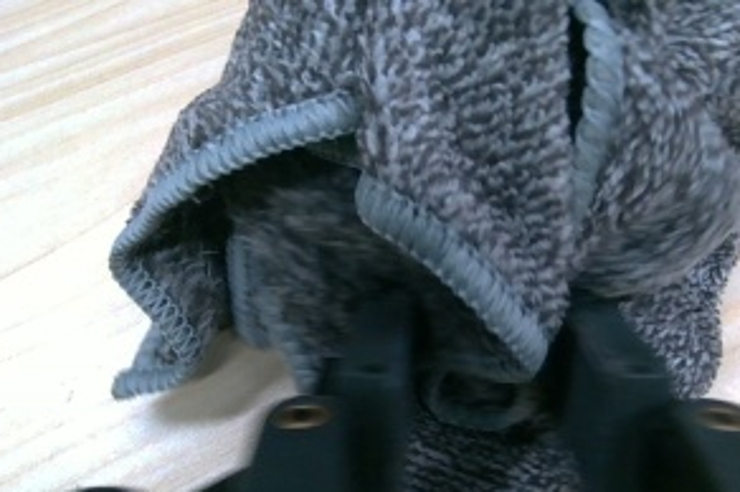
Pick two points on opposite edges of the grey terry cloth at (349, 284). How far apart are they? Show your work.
Physical size ≈ 10.6 cm
Endpoints: (122, 284), (723, 284)
Apparent size = 723 - 122 = 601 px
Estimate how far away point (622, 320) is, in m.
0.09
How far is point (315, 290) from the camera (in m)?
0.09
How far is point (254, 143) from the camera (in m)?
0.08
